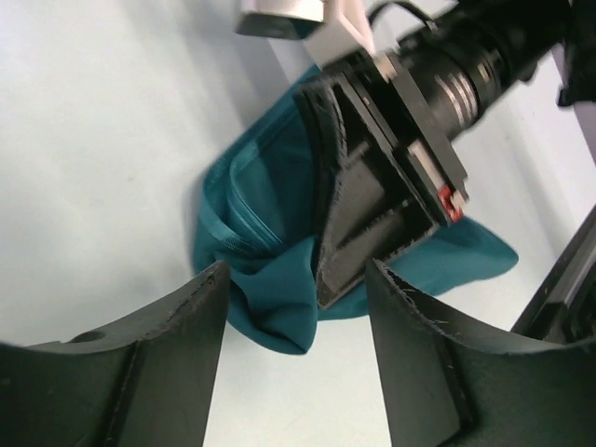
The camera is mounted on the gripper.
What's the distance from my viewpoint to the spot at pixel x=560, y=187? Measure in metres. Tell me briefly.
Answer: Somewhere near 0.503 m.
How much deeper does the spot at pixel x=443, y=24 sit in the image than the spot at pixel x=83, y=263? Measure in metres. Answer in a sentence.
Answer: I'd say 0.030 m.
how far the spot at pixel x=560, y=187 from the spot at pixel x=443, y=24
Measure in metres. Answer in a sentence.
Answer: I'd say 0.422 m.
